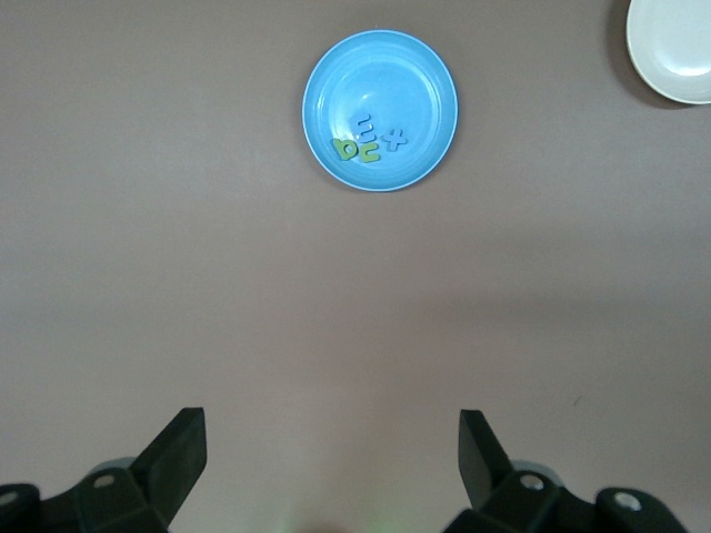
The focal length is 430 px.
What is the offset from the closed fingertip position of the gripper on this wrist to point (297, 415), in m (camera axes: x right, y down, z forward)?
(-0.085, 0.161, 0.499)

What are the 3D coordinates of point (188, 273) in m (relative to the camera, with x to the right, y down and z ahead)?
(-0.250, 0.004, 0.628)

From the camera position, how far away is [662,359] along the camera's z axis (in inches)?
24.47

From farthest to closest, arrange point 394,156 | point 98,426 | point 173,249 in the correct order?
point 98,426 → point 173,249 → point 394,156

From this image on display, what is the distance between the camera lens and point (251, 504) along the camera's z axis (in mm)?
696

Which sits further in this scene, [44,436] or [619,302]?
[44,436]

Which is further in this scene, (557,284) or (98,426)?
(98,426)

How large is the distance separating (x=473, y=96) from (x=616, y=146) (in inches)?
7.96

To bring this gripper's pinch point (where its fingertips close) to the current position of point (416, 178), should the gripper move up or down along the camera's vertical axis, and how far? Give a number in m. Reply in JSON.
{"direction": "up", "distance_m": 0.185}

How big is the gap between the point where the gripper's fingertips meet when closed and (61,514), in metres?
0.088

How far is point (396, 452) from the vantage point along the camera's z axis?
2.190 ft

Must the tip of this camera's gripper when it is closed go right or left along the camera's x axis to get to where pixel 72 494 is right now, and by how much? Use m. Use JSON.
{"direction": "left", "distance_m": 0.058}

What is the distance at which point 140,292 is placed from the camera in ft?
2.090

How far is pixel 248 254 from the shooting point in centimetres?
61.9

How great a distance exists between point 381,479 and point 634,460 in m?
0.389

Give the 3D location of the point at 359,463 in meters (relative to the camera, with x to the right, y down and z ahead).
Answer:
(0.000, 0.302, 0.674)

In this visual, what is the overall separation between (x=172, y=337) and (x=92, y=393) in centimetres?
16.7

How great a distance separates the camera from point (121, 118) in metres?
0.591

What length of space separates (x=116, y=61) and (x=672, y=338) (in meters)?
0.870

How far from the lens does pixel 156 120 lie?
590 millimetres

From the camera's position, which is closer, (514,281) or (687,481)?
(514,281)

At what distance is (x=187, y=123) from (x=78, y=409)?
0.479 m

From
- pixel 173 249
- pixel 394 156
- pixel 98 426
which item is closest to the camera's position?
pixel 394 156

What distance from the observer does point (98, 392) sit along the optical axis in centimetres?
67.0

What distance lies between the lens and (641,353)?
62.2cm

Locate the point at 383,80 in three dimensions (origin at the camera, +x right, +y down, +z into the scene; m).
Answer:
(0.032, -0.250, 0.562)

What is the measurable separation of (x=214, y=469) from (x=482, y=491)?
0.676 meters
